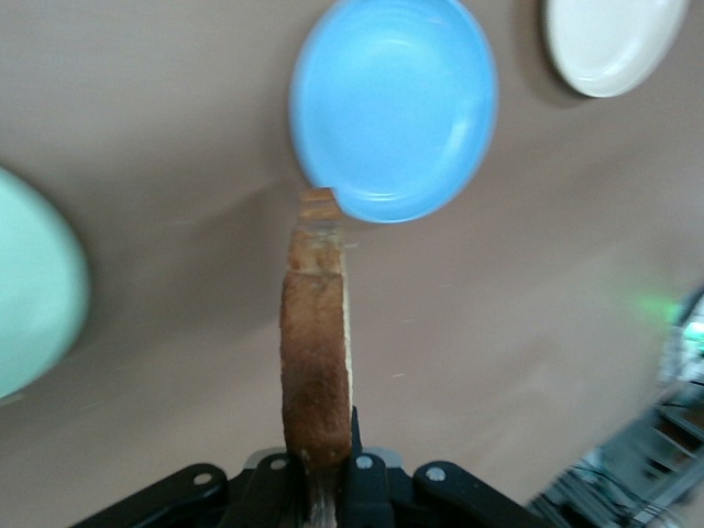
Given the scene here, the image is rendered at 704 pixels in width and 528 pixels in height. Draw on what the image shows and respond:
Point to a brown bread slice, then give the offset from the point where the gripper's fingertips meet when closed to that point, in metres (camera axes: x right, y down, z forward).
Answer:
(316,352), offset (-0.001, -0.039, -0.046)

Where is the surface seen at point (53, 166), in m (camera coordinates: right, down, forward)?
(-0.219, -0.074, 0.306)

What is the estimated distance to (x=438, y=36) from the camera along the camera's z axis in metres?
0.374

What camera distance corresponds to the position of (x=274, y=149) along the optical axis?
0.365 meters

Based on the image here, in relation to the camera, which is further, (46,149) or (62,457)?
(62,457)

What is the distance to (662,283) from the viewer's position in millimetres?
686

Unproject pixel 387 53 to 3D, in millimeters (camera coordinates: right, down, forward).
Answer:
(27, -184, 362)

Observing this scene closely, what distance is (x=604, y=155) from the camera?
0.525 m

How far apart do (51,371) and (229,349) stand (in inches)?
5.77

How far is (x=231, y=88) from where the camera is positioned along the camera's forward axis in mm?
335

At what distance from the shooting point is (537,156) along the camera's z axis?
483mm

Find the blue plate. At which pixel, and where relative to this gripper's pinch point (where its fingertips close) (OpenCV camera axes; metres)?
[395,105], offset (0.046, -0.210, 0.219)

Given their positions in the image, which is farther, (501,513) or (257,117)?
(257,117)

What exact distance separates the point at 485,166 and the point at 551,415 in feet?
1.511

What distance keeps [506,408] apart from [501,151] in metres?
0.388

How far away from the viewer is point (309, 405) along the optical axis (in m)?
0.118

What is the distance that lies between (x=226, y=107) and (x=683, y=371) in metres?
0.957

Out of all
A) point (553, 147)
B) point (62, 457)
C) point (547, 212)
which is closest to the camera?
point (62, 457)

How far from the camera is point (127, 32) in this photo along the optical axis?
0.296m
